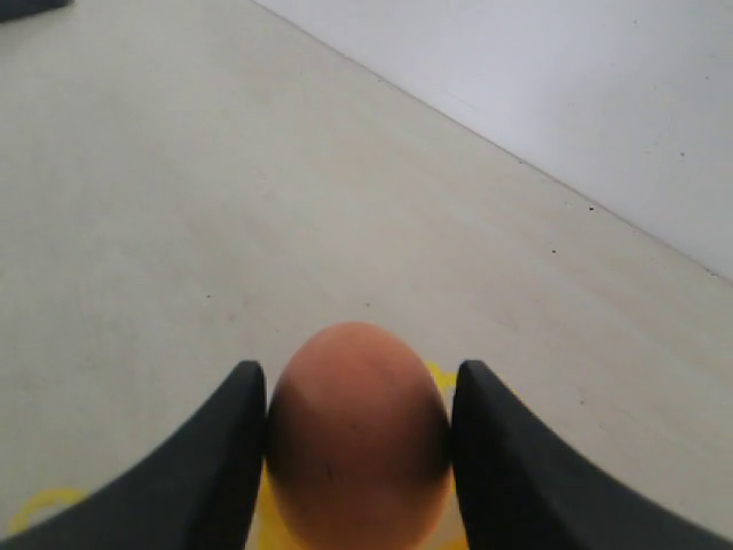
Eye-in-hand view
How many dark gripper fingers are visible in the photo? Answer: Two dark gripper fingers are visible.
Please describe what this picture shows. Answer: The picture shows a brown, egg-shaped object between two dark gripper fingers, above a pale surface with some blurry yellow items below and a white area at the upper right.
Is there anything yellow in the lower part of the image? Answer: Yes, there is.
Where along the depth axis is the point at (x=567, y=513), counting from the camera in inches? Just the number. Answer: 2.7
